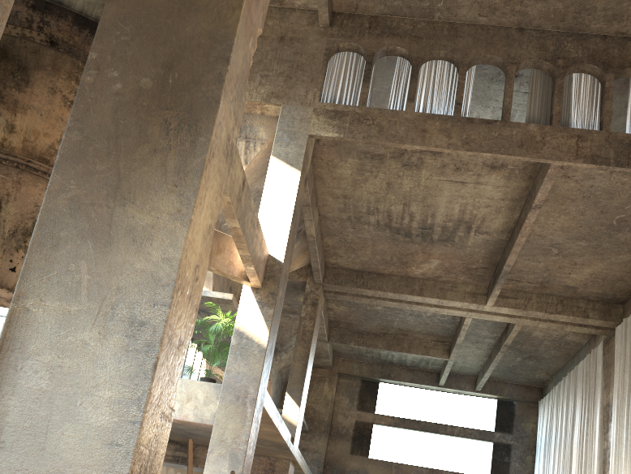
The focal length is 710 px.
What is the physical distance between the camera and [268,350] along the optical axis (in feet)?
38.8

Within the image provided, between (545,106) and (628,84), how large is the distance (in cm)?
561

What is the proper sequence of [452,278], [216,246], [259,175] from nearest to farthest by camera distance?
[216,246]
[259,175]
[452,278]

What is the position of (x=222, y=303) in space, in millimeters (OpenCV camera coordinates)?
(-1913, 1359, 14625)

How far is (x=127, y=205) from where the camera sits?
5036 mm

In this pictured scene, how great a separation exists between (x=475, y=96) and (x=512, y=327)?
6645mm

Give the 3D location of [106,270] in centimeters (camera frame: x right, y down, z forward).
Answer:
(-141, 23, 483)

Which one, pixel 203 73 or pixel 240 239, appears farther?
pixel 240 239

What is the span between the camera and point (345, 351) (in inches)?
1078

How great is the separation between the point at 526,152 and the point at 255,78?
5206mm

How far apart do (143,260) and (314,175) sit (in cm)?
1115

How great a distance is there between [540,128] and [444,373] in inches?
576

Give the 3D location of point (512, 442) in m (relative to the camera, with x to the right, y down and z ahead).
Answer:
(7.62, 7.90, 26.79)

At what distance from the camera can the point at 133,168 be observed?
517 centimetres

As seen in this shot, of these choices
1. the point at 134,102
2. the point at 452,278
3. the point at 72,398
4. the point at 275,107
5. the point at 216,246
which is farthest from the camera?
the point at 452,278

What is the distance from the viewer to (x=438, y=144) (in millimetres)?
13118

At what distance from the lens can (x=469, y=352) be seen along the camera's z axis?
25010 millimetres

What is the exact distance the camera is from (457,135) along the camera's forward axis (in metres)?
13.2

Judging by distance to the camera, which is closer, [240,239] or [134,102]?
[134,102]

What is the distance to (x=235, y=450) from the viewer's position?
1093 cm

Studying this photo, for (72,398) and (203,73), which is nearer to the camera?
(72,398)

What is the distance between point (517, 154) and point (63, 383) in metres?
10.2

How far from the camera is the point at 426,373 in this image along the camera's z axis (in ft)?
91.5
